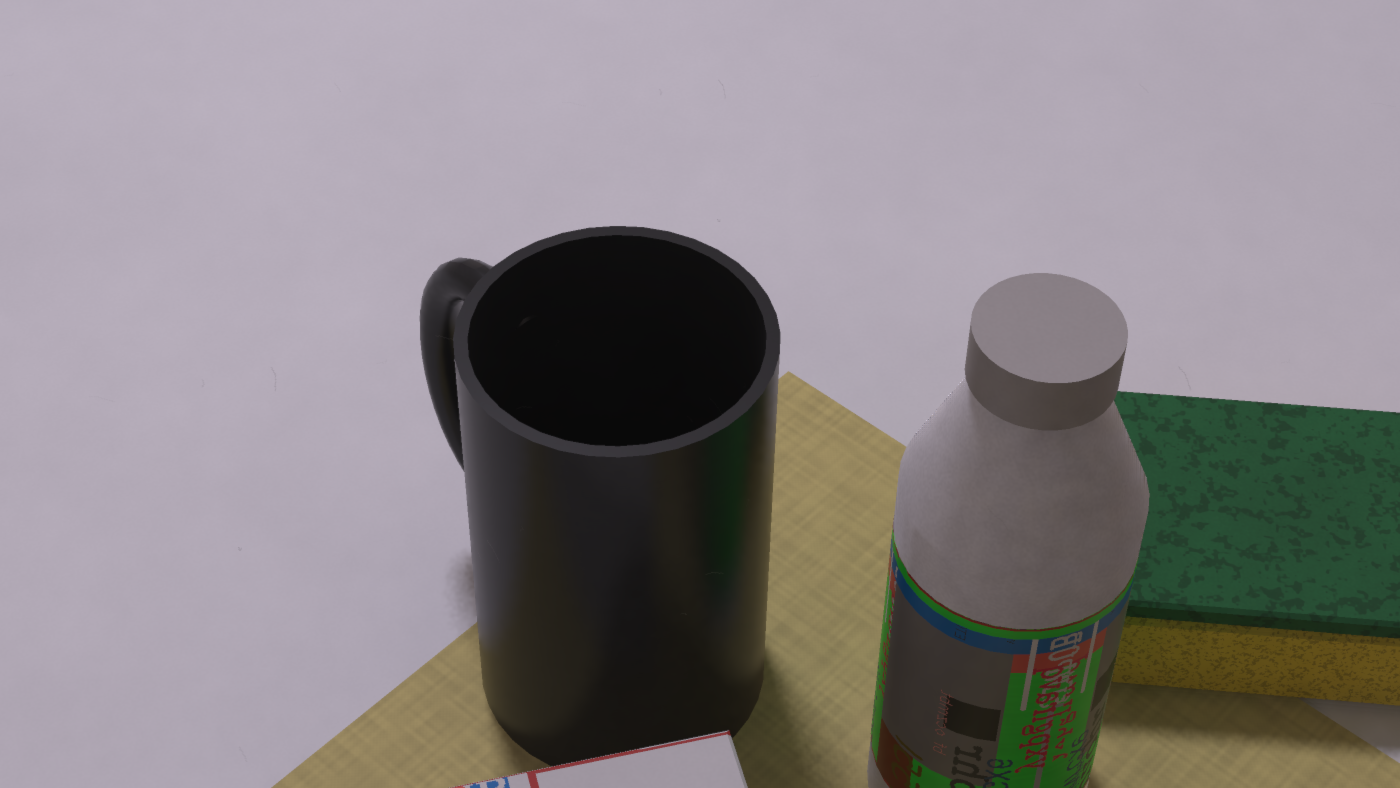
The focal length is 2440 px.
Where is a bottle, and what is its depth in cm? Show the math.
Position in the image: (1012, 552)
Opposite edges: (893, 523), (1139, 549)
Apparent size = √((1139 − 893)² + (549 − 523)²) = 247 px
Physical size ≈ 5.0 cm
Depth = focal length × physical size ÷ apparent size = 2440 × 5.0 ÷ 247 = 49.4 cm
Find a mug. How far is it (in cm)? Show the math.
Position in the image: (611, 534)
Opposite edges: (468, 513), (773, 464)
Apparent size = √((773 − 468)² + (513 − 464)²) = 309 px
Physical size ≈ 6.8 cm
Depth = focal length × physical size ÷ apparent size = 2440 × 6.8 ÷ 309 = 53.7 cm
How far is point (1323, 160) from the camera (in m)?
0.730
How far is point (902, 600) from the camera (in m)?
0.510
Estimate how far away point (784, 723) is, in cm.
58.4
